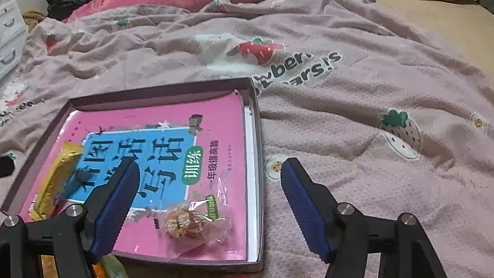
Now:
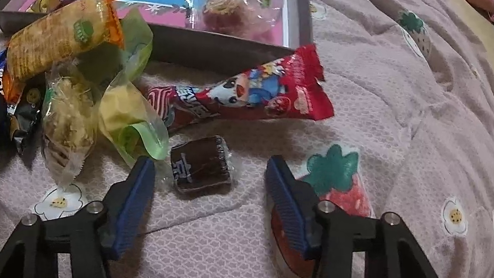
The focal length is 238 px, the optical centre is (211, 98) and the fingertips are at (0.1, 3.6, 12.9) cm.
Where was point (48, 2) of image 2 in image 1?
[45, 210]
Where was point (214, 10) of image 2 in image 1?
[171, 233]
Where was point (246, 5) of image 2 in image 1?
[197, 225]
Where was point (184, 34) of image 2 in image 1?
[149, 262]
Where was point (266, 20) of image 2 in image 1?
[222, 232]
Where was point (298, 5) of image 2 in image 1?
[259, 183]
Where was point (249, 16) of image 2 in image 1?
[202, 234]
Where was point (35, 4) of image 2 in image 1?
[33, 210]
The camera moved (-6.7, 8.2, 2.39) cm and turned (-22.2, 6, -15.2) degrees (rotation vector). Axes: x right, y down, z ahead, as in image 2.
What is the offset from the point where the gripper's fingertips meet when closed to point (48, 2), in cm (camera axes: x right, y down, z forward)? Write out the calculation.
Match in image 1: (45, 210)
Lens distortion: too large to triangulate
Depth by eye ≈ 17.1 cm
Right of the camera ≈ -15.3 cm
Down from the camera ≈ -9.1 cm
Offset = (right, down, depth) - fingertips = (-15.3, -9.1, 17.1) - (0.1, 3.6, 12.9) = (-15.4, -12.7, 4.2) cm
Would the fingertips close on that exact spot? no
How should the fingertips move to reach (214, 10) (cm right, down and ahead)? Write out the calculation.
Match in image 1: (171, 233)
Lens distortion: too large to triangulate
Depth by eye ≈ 15.5 cm
Right of the camera ≈ 0.2 cm
Down from the camera ≈ -6.0 cm
Offset = (right, down, depth) - fingertips = (0.2, -6.0, 15.5) - (0.1, 3.6, 12.9) = (0.1, -9.6, 2.6) cm
Would the fingertips close on that exact spot? no
